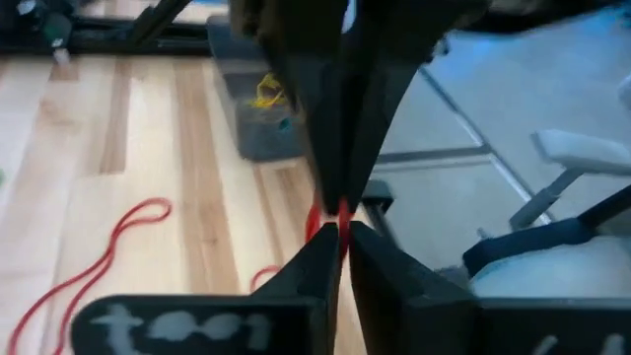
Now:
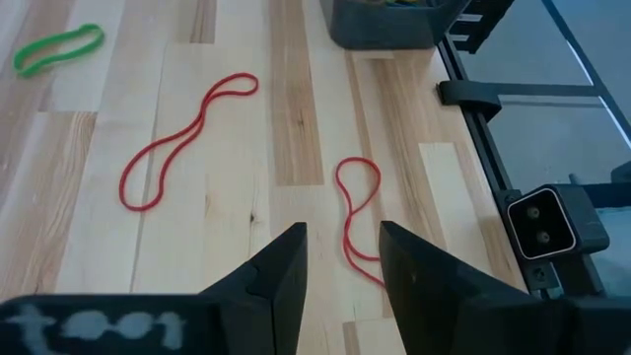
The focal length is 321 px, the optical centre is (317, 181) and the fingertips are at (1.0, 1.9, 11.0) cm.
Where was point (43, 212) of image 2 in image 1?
out of view
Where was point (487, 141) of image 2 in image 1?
[387, 231]
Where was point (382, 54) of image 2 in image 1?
[286, 163]
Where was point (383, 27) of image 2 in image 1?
[282, 141]
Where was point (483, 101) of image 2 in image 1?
[378, 196]
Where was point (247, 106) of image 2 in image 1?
[160, 232]
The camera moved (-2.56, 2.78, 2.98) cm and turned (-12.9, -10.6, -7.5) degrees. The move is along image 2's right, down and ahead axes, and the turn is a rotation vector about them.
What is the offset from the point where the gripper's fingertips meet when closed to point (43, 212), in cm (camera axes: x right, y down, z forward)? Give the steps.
Match in image 1: out of view, so can't triangulate
Depth: about 21.5 cm
Right of the camera: about -18.6 cm
Down from the camera: about 2.1 cm
Offset = (right, down, depth) - fingertips = (-18.6, 2.1, 21.5) - (1.0, 1.9, 11.0) = (-19.6, 0.2, 10.5) cm
Would closing now pinch that exact spot? no
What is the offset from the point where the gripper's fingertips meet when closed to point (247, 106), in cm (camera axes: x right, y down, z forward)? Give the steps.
Match in image 1: (160, 232)
Lens distortion: small
With the camera's turn undone = (160, 232) rotated by (12.9, 10.6, 7.5) degrees = (228, 143)
Parallax in y = 143 - 106 = 37 px
Pixels from centre = 143 - 181 = -38 px
Depth = (focal length * move down - pixels from centre * move ahead) / parallax = (321 * 2.78 - (-38) * 2.98) / 37 = (892.38 - (-113.24)) / 37 = 1005.62 / 37 = 27.2 cm
Right of the camera = (x - centre x) * depth / focal length = (247 - 317) * 27.2 / 321 = -5.9 cm
Down from the camera = (y - centre y) * depth / focal length = (106 - 181) * 27.2 / 321 = -6.4 cm
Offset = (right, down, depth) - fingertips = (-5.9, -6.4, 27.2) - (1.0, 1.9, 11.0) = (-6.9, -8.3, 16.2) cm
Would closing now pinch that exact spot? no
